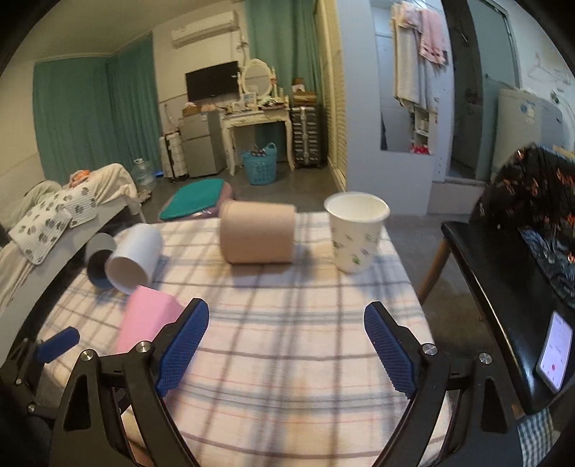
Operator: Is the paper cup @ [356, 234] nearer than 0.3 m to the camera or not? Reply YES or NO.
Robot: YES.
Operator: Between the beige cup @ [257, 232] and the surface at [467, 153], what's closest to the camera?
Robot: The beige cup @ [257, 232].
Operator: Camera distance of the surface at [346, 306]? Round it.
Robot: 0.23 m.
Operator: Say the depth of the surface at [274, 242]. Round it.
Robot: 0.26 m.
